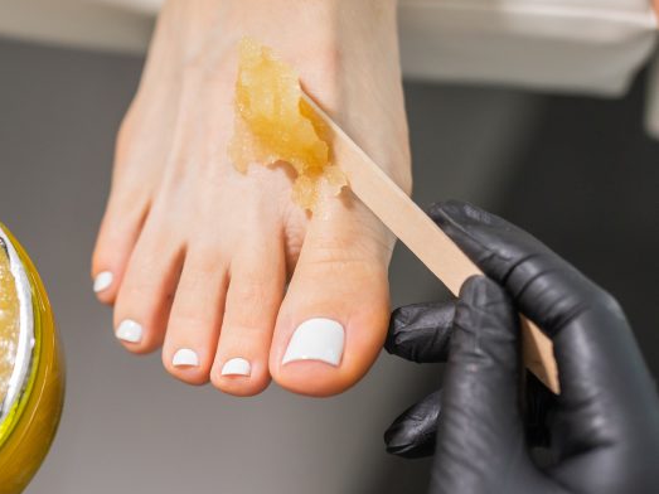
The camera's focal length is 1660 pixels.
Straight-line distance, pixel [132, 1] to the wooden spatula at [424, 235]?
13.1 centimetres
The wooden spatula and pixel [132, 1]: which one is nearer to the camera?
the wooden spatula
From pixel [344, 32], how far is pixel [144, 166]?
7.5 centimetres
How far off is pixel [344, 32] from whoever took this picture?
44.4 centimetres
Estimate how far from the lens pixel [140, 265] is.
47.0 centimetres
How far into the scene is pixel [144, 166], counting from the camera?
48.1 centimetres
